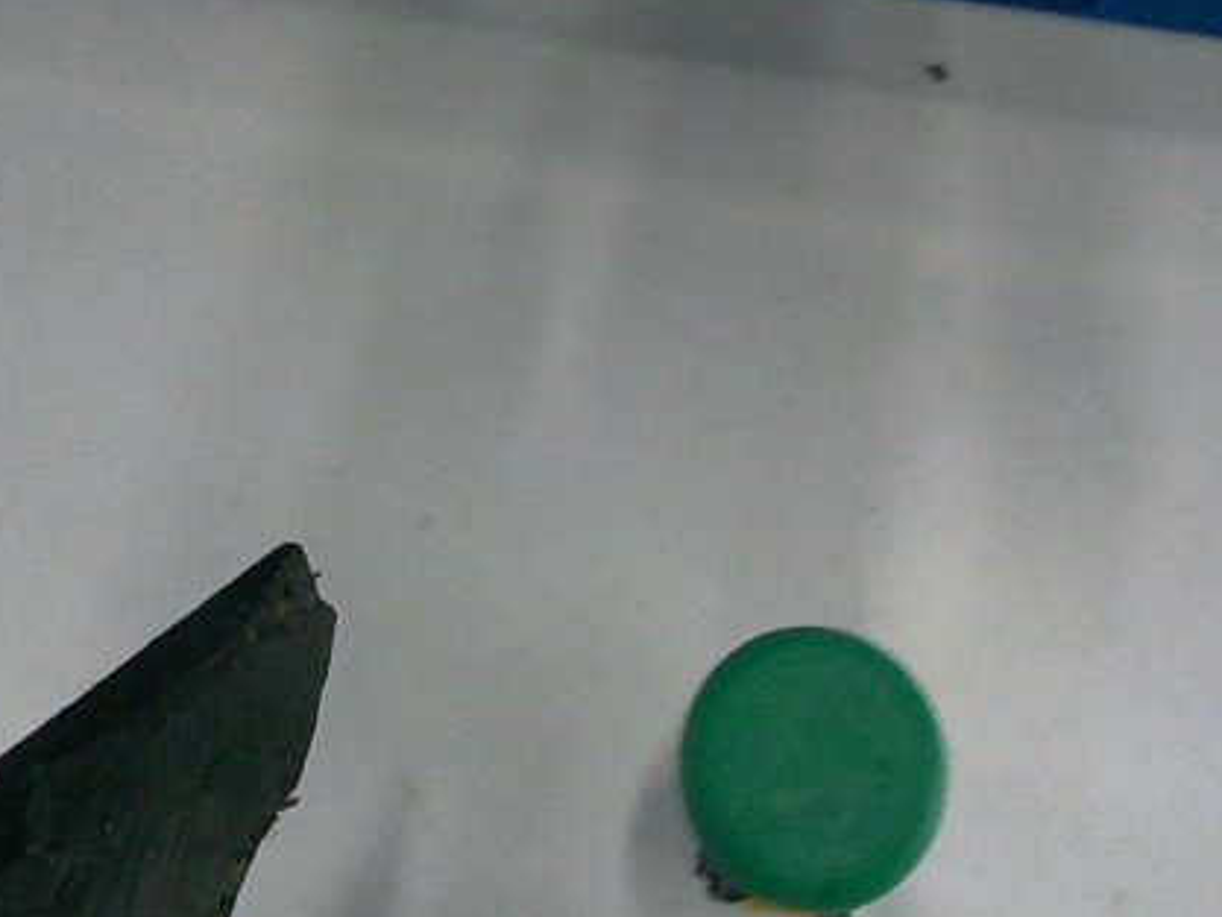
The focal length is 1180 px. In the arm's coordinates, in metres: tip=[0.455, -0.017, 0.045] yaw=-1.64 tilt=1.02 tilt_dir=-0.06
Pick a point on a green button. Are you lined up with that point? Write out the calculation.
Green button: at (816, 769)
Spot straight below the gripper: (781, 725)
Offset right in the picture ≈ 0.004 m
Offset up in the picture ≈ -0.006 m
Picture right, in the arm's axes = (cos(yaw), sin(yaw)) = (cos(-1.64), sin(-1.64)) = (-0.069, -0.998)
Picture up, in the arm's axes = (-sin(yaw), cos(yaw)) = (0.998, -0.069)
Move = offset right × picture right + offset up × picture up = 0.004 × (-0.069, -0.998) + (-0.006) × (0.998, -0.069) = (-0.006, -0.004) m
Goal = tip + move = (0.455, -0.017) + (-0.006, -0.004) = (0.449, -0.021) m
Distance to move = √((-0.006)² + (-0.004)²) = 0.007 m
Lined up (within 0.02 m)? 0.007 < 0.02, so yes
